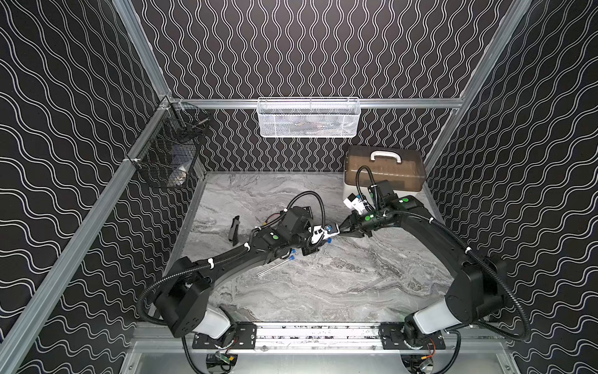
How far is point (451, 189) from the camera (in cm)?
103.3
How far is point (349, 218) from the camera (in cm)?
74.5
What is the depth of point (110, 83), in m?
0.66
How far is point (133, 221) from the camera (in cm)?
76.4
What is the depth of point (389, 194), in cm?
67.4
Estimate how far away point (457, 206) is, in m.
0.99
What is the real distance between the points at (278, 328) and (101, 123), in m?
0.81
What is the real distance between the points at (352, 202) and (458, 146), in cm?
61.1
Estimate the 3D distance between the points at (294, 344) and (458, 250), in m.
0.57
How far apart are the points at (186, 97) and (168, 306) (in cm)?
83.0
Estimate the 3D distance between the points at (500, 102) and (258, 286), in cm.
105.8
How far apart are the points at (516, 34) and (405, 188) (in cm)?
59.5
